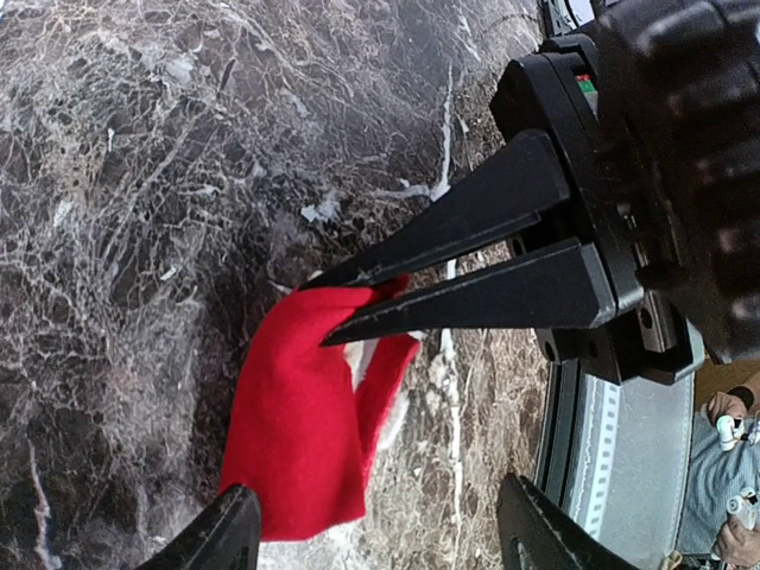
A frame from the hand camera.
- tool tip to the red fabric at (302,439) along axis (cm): 1.3
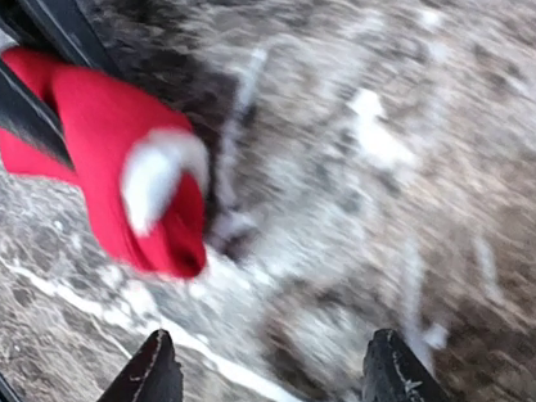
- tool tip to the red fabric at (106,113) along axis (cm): 2.5
